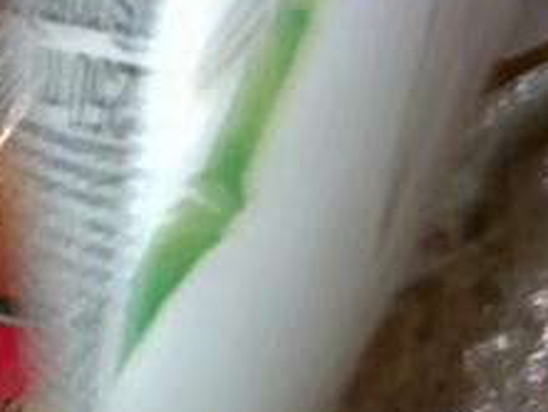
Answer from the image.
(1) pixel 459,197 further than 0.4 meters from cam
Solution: No
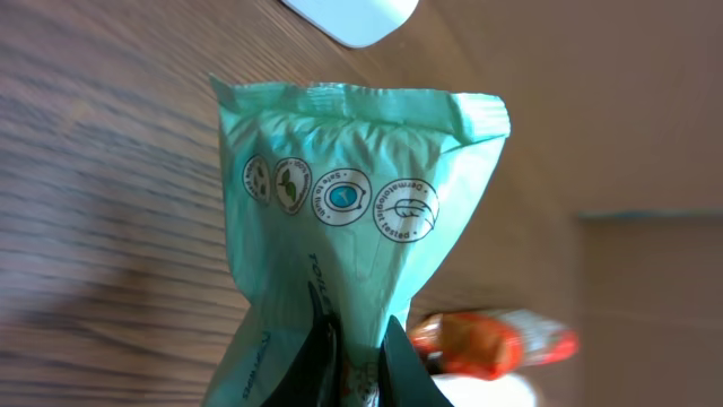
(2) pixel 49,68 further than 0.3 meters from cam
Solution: No
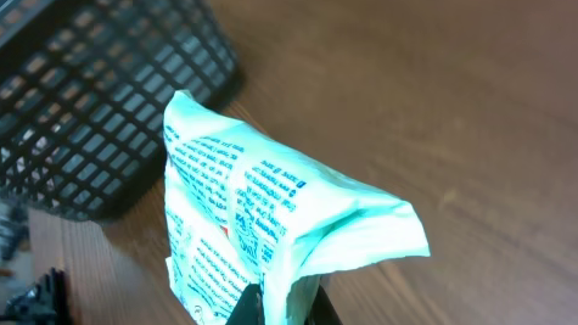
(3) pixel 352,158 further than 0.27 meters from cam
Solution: Yes
